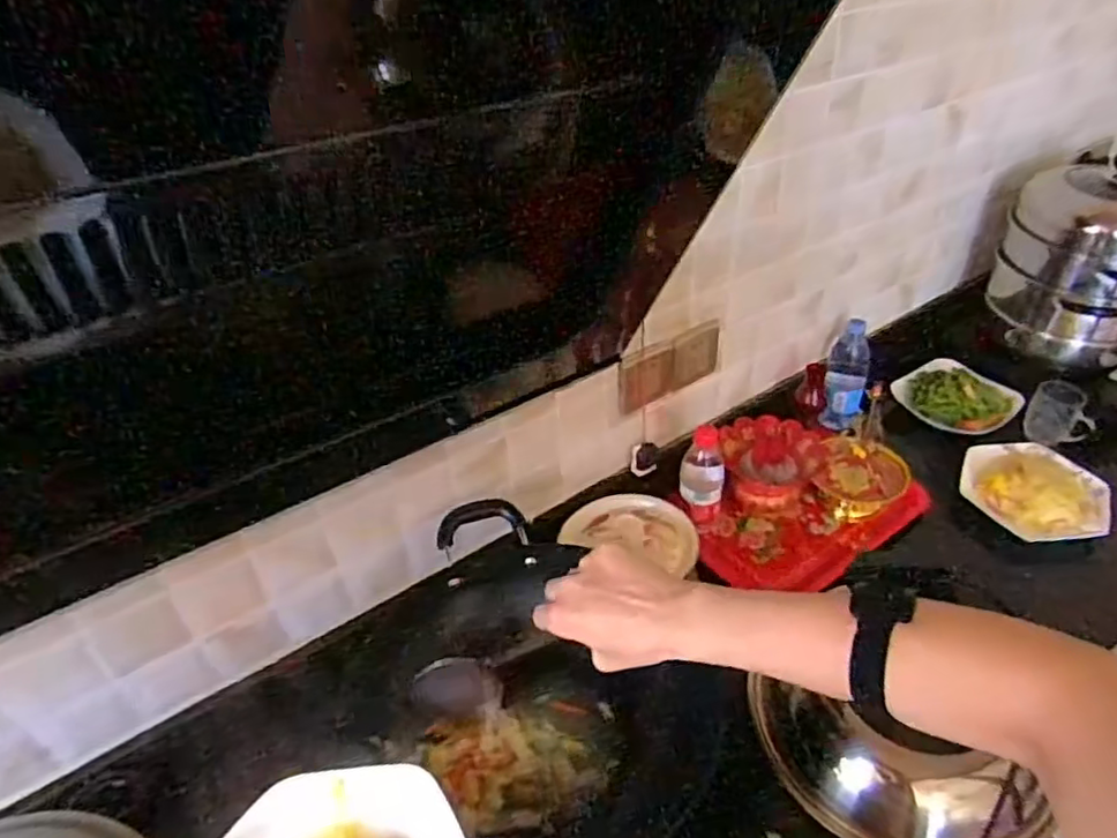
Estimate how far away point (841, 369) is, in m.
1.209
